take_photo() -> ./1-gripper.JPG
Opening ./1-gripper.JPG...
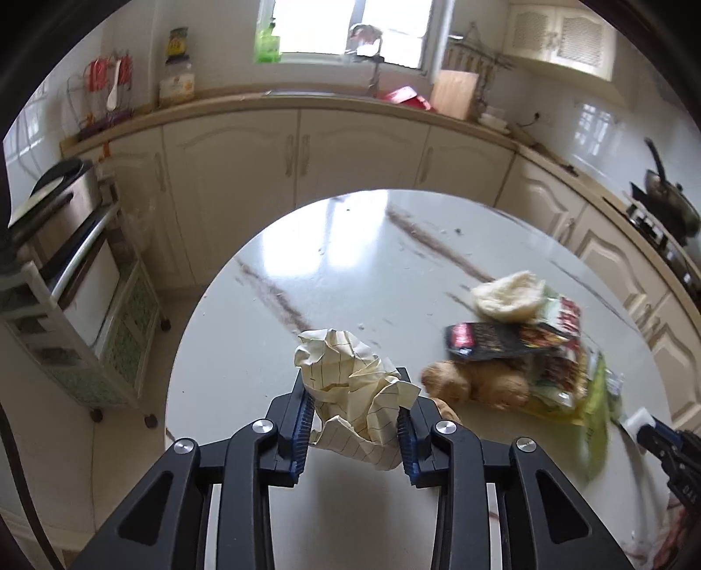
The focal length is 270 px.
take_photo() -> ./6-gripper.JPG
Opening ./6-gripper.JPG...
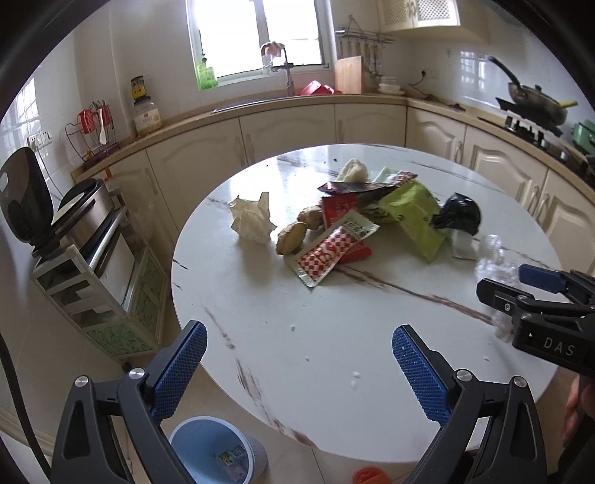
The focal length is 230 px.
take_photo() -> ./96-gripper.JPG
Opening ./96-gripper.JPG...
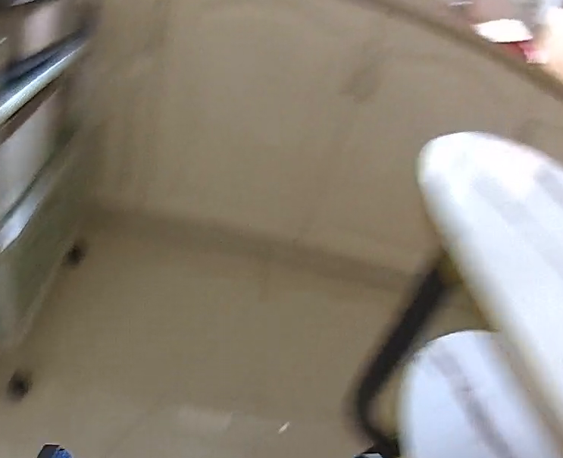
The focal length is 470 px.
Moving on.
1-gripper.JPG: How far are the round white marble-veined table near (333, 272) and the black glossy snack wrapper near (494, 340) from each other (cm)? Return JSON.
{"estimate_cm": 13.2}
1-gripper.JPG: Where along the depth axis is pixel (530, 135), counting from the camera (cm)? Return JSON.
{"estimate_cm": 123.7}
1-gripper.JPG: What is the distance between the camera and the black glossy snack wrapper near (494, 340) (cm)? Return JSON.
{"estimate_cm": 15.8}
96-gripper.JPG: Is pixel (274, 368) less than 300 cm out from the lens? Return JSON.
{"estimate": true}
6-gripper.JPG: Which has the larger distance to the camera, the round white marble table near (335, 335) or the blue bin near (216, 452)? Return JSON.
{"estimate": "blue bin"}
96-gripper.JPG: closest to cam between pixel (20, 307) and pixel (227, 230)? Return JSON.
{"estimate": "pixel (20, 307)"}
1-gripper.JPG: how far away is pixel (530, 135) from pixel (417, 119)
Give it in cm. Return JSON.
{"estimate_cm": 113.8}
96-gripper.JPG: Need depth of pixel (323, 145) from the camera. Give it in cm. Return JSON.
{"estimate_cm": 125.1}
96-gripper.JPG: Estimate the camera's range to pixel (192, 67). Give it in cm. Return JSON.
{"estimate_cm": 112.0}
